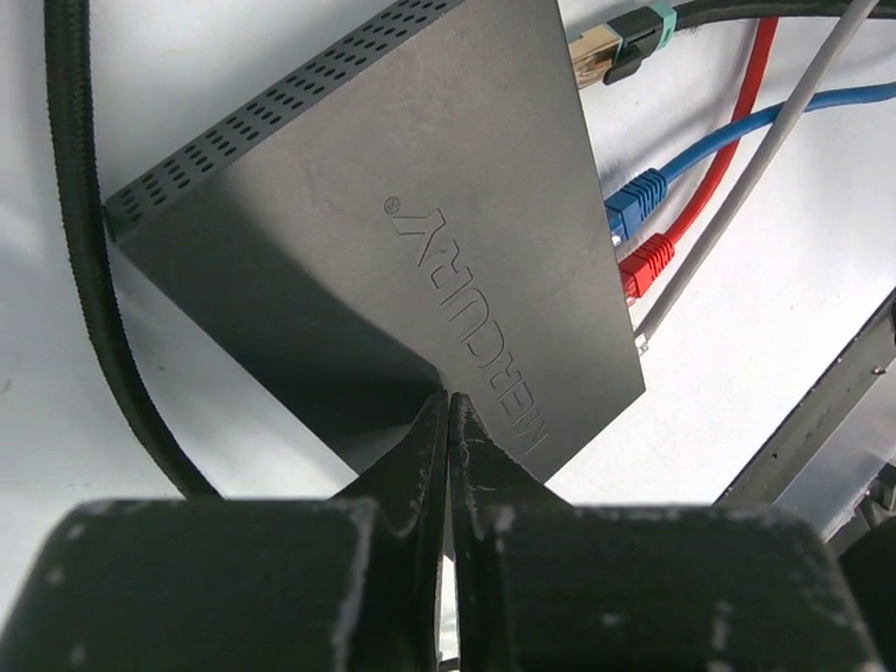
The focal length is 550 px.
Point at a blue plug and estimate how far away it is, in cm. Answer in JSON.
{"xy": [637, 196], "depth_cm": 17.7}
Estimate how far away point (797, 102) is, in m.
0.187
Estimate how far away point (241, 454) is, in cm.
15.5
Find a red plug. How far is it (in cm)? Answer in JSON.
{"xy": [647, 265], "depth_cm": 19.6}
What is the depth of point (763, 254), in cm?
27.6
